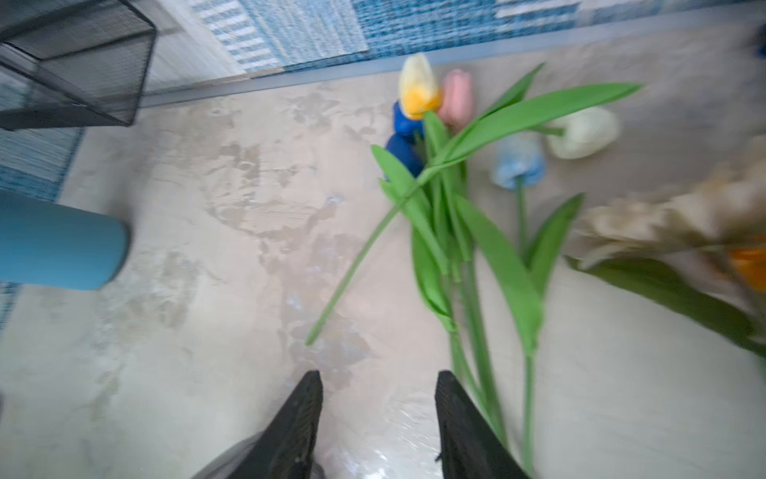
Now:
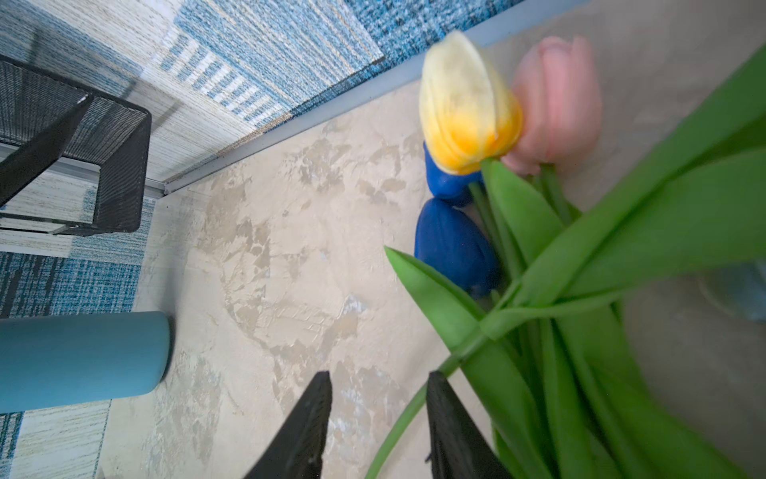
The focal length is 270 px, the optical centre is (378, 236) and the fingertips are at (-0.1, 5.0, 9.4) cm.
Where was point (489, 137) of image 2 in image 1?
[428, 101]
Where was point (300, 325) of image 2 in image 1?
[287, 216]
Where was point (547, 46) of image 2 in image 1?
[455, 72]
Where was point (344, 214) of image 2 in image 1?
[331, 145]
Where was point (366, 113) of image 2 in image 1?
[353, 83]
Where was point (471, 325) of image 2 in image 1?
[413, 181]
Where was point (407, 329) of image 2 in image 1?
[372, 209]
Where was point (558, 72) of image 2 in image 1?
[457, 86]
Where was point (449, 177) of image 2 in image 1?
[406, 122]
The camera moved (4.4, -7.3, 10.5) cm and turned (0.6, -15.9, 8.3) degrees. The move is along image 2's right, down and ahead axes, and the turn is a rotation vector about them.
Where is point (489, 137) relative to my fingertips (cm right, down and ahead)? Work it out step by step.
Same point in image 1: (428, 101)
Lens distortion: small, but non-square pixels can throw off triangulation
Estimated depth ≈ 8.4 cm
Right of the camera ≈ 3.4 cm
Down from the camera ≈ -2.9 cm
Offset = (right, down, depth) - fingertips = (3.4, -2.9, 8.4) - (-0.1, 5.0, 9.4) = (3.5, -7.9, -1.0) cm
If I closed now, would that point be between the fingertips? no
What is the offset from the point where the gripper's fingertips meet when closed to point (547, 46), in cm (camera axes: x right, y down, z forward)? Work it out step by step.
Same point in image 1: (455, 72)
Lens distortion: small, but non-square pixels can throw off triangulation
Estimated depth ≈ 9.6 cm
Right of the camera ≈ 6.0 cm
Down from the camera ≈ -6.3 cm
Offset = (right, down, depth) - fingertips = (6.0, -6.3, 9.6) - (-0.1, 5.0, 9.4) = (6.1, -11.3, 0.2) cm
If I closed now, would that point be between the fingertips? no
